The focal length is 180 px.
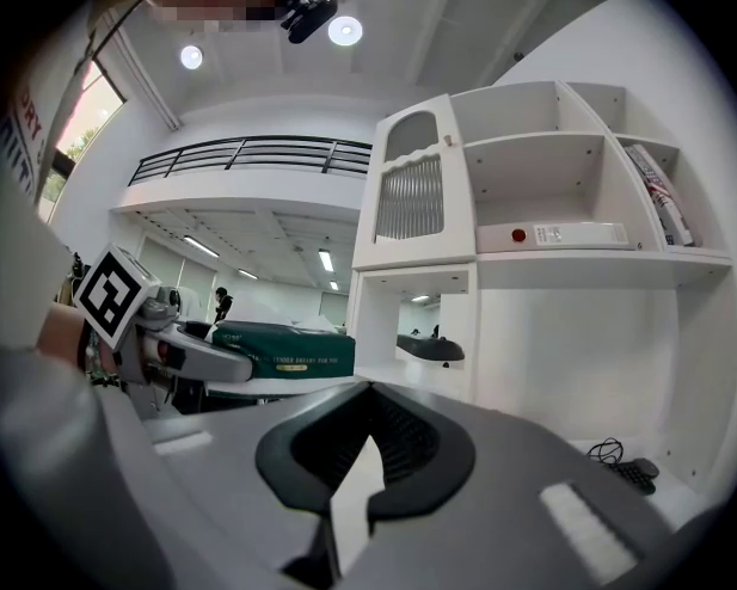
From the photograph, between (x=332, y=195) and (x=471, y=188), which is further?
(x=332, y=195)

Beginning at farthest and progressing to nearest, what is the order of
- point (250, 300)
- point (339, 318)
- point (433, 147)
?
point (339, 318)
point (433, 147)
point (250, 300)

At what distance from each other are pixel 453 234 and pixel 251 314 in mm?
360

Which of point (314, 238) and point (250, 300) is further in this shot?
point (314, 238)

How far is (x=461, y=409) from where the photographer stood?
6.8cm

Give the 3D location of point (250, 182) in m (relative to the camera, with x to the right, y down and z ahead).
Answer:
(-1.488, -1.417, 1.820)

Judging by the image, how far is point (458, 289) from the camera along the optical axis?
1.509ft

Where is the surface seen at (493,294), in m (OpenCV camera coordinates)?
(0.820, -0.005, 1.037)

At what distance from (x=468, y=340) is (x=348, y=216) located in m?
2.153

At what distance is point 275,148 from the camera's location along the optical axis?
2.128 meters

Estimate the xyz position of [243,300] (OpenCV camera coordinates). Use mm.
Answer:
(-149, 6, 190)

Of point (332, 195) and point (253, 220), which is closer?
point (332, 195)

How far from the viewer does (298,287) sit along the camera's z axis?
5253 millimetres

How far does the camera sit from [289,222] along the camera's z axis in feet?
8.946

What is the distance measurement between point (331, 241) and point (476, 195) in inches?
118.21

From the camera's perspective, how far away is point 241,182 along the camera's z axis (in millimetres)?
1810

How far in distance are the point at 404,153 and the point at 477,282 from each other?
1.426ft

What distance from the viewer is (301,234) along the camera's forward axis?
3096 mm

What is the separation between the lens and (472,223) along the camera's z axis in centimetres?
30.4

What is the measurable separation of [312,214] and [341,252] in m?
1.458

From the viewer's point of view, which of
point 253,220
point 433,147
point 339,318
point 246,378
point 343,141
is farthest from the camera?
point 339,318

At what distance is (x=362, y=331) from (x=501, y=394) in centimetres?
100.6

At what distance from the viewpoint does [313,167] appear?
84.50 inches
